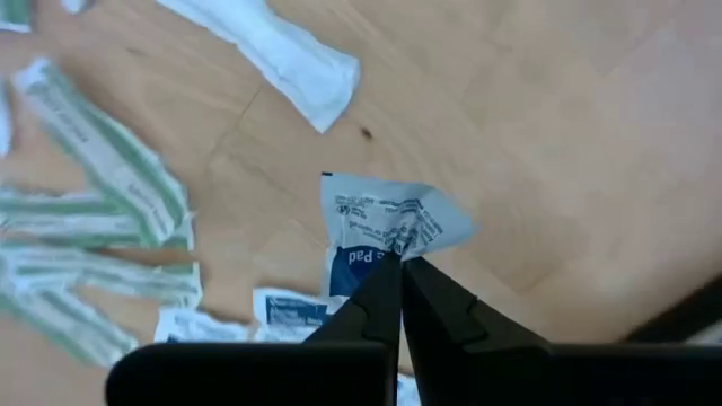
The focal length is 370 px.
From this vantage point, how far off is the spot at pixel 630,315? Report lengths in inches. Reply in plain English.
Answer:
8.0 inches from the camera.
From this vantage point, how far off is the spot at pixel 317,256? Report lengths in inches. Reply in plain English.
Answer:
Looks like 7.3 inches.
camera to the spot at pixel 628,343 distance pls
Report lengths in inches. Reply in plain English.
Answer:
Estimated at 8.2 inches.
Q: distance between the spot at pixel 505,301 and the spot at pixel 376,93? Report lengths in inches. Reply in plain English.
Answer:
They're about 5.2 inches apart.
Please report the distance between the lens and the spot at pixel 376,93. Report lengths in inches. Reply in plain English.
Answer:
Its depth is about 6.0 inches.
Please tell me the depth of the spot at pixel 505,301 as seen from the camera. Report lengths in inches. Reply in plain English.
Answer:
It's roughly 7.8 inches from the lens.
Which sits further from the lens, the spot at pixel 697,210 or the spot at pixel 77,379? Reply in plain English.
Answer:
The spot at pixel 77,379 sits farther back.
